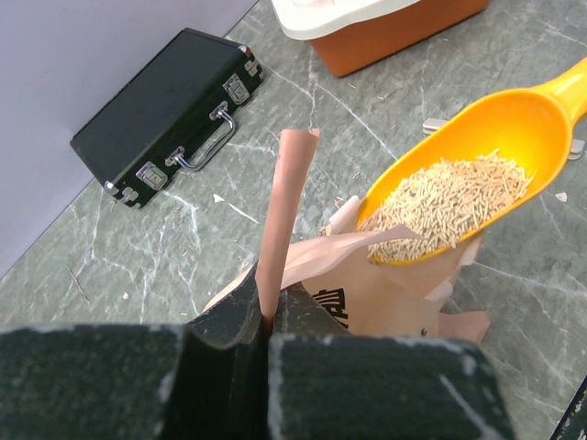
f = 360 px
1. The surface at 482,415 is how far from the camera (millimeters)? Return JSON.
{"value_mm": 30}
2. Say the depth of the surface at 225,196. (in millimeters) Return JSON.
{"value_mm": 490}
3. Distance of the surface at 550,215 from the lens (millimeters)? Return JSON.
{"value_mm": 315}
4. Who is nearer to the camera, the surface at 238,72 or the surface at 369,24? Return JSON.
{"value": "surface at 369,24"}
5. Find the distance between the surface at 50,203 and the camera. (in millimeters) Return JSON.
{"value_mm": 642}
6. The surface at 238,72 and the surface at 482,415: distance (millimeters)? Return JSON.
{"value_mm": 573}
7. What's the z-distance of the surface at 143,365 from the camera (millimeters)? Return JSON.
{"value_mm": 32}
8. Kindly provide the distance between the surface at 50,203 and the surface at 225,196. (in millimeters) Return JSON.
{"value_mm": 376}
